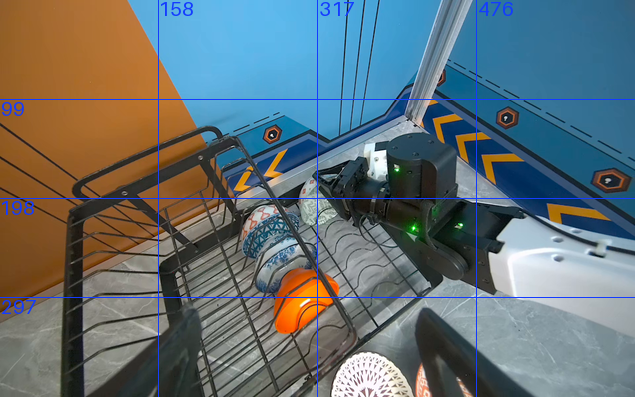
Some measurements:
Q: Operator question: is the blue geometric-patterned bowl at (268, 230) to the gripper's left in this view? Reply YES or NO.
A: YES
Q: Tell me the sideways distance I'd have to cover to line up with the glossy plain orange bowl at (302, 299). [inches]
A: left 0.3 inches
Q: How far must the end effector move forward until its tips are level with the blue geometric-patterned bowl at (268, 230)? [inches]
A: ~9.8 inches
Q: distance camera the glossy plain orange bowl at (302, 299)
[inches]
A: ~13.0 inches
